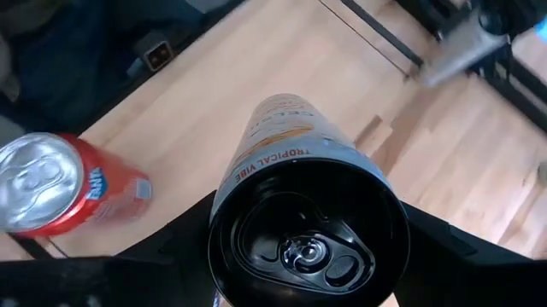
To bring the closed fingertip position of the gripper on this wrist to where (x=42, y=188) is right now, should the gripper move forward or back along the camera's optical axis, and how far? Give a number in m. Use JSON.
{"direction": "forward", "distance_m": 0.049}

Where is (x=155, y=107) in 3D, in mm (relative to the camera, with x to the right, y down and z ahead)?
(-134, -51, 302)

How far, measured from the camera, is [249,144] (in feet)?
0.31

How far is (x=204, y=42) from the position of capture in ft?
1.59

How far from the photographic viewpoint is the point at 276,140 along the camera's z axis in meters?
0.08

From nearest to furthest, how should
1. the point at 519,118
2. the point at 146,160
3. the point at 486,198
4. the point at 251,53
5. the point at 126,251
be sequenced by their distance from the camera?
the point at 126,251
the point at 146,160
the point at 251,53
the point at 486,198
the point at 519,118

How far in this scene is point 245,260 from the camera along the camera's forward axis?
0.07 metres

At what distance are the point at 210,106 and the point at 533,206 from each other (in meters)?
0.60

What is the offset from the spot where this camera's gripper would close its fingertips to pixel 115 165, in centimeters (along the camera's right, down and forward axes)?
(-13.1, -1.0, 9.5)

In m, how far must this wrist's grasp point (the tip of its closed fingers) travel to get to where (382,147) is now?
0.42

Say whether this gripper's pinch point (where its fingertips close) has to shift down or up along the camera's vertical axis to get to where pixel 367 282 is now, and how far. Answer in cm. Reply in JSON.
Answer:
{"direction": "down", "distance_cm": 1.7}

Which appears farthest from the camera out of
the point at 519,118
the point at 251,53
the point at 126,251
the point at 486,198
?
the point at 519,118

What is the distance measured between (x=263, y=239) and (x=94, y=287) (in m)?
0.04

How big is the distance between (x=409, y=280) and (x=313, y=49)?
0.31 metres

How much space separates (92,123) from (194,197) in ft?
0.87

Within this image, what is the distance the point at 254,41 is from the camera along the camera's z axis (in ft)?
1.10

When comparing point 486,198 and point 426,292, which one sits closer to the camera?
point 426,292

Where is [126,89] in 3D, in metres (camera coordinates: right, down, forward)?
(-0.247, -0.106, 0.448)

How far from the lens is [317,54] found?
343 mm

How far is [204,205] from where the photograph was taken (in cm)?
8.7

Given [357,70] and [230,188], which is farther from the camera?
[357,70]

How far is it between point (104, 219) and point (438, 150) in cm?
52.4

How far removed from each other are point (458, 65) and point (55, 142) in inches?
21.14

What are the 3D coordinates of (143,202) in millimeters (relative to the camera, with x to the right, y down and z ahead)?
(-126, 45, 256)

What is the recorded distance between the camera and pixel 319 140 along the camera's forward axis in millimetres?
81

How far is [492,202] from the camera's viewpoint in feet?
1.64
